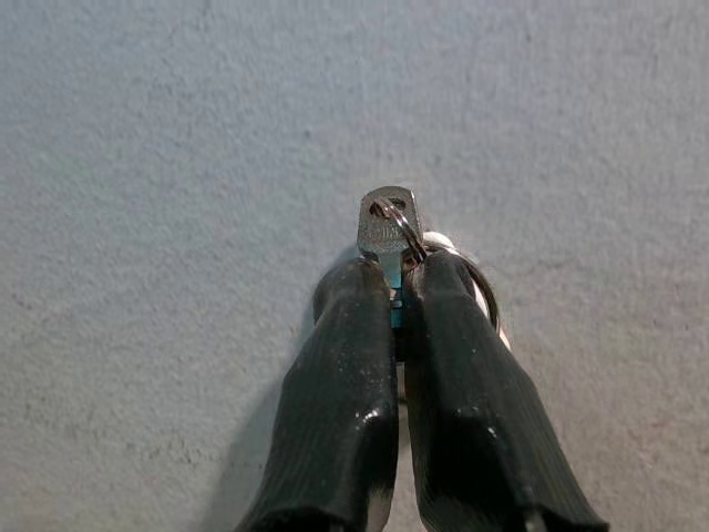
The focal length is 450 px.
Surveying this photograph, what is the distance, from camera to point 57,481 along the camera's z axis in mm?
157

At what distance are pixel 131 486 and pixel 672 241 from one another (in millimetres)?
174

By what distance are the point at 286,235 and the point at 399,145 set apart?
0.039 m

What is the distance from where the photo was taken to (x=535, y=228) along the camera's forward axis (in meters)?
0.108

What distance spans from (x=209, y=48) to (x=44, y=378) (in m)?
0.121

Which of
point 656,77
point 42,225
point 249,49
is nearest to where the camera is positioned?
point 656,77

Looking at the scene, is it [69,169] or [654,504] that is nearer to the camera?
[654,504]

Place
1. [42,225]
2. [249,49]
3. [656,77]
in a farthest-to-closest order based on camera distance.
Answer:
[42,225] → [249,49] → [656,77]

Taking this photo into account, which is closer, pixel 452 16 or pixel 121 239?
pixel 452 16

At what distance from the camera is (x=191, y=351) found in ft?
0.448

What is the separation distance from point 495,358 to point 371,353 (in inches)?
0.71

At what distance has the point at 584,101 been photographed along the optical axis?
10.3 cm

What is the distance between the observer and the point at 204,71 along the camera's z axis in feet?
0.404

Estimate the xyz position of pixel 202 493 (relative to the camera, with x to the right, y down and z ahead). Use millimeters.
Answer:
(-49, 75, 143)

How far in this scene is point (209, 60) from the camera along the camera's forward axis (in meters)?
0.123

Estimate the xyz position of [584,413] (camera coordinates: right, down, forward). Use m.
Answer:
(0.057, 0.039, 0.112)

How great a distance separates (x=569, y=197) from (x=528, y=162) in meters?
0.013

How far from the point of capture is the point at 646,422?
109 millimetres

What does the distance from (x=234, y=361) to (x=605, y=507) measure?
10.6 cm

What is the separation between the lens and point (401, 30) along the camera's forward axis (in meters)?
0.110

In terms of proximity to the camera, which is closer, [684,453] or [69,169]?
[684,453]

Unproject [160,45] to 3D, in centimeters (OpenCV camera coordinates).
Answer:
(-5.5, -5.9, 12.5)

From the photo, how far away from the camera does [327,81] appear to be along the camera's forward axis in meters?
0.116
